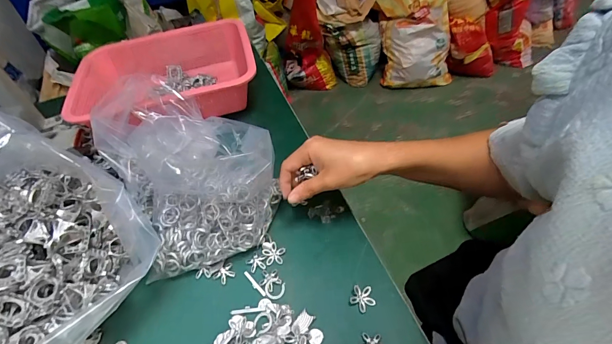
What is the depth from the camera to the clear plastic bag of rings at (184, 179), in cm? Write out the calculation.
Edge pixels: (137, 75), (212, 265)
True size across the view ≈ 25.6 cm
Size in the image = √((212 − 137)² + (265 − 75)²) = 204 px
Focal length ≈ 330 px
Depth = focal length × true size ÷ size in the image = 330 × 25.6 ÷ 204 = 41.4 cm
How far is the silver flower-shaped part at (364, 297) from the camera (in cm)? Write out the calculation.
Edge pixels: (363, 287), (363, 313)
True size across the view ≈ 2.8 cm
Size in the image = 313 − 287 = 26 px
Depth = focal length × true size ÷ size in the image = 330 × 2.8 ÷ 26 = 35.5 cm
